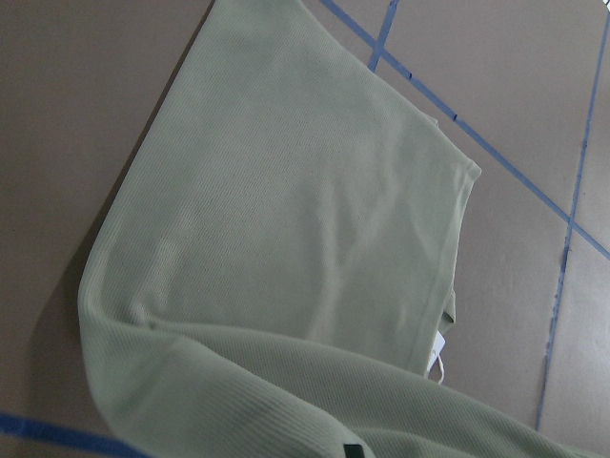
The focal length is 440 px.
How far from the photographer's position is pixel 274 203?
369mm

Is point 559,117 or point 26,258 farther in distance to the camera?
point 559,117

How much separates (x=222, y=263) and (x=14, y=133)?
159 millimetres

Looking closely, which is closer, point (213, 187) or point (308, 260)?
point (213, 187)

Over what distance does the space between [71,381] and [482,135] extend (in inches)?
19.05

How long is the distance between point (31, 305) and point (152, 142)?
133mm

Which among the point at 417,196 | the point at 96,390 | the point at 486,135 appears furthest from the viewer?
the point at 486,135

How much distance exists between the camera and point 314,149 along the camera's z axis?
1.294 feet

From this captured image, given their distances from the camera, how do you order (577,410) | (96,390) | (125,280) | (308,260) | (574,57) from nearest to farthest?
(96,390)
(125,280)
(308,260)
(577,410)
(574,57)

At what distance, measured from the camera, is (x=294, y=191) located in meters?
0.380

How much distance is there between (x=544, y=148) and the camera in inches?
23.88

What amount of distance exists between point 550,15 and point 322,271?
54.6 centimetres

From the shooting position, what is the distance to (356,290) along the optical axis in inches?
16.16

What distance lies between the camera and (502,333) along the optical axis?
526 mm

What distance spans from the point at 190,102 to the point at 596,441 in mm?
702

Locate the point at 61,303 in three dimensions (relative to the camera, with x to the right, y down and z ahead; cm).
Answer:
(-15.5, 4.6, 28.1)

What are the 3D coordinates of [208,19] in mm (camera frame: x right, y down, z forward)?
(-77, -167, 349)

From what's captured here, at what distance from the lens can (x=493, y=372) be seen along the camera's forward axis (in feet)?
1.671

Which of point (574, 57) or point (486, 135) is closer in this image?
point (486, 135)

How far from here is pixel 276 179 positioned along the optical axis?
1.219 feet

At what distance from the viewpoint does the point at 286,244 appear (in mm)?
373

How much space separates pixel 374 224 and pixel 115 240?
0.232 metres

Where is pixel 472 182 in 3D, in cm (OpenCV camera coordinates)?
(19.1, -5.6, 50.7)
